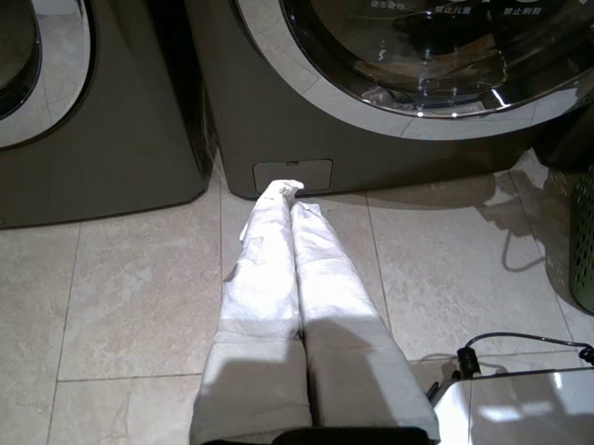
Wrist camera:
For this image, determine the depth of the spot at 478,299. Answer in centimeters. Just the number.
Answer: 94.7
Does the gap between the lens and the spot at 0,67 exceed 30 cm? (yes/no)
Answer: yes
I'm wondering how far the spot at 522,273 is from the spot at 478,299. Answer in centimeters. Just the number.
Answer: 11.5
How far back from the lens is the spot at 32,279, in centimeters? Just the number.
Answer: 95.4
